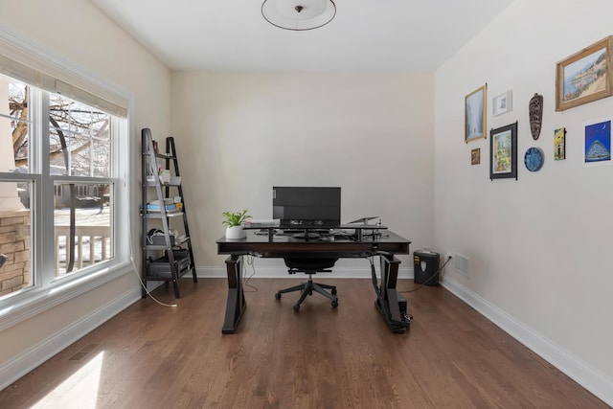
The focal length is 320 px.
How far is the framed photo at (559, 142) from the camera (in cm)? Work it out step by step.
Edge pixels: (560, 127), (559, 160)
Physical size ≈ 21.8 cm
Size in the image = √((560 − 559)² + (160 − 127)²) = 33 px
Depth = focal length × physical size / size in the image = 320 × 21.8 / 33 = 211.4 cm
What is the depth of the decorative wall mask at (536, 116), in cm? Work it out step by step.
Edge pixels: (537, 92), (534, 140)
Physical size ≈ 35.4 cm
Size in the image = √((537 − 534)² + (140 − 92)²) = 48 px
Depth = focal length × physical size / size in the image = 320 × 35.4 / 48 = 236.0 cm
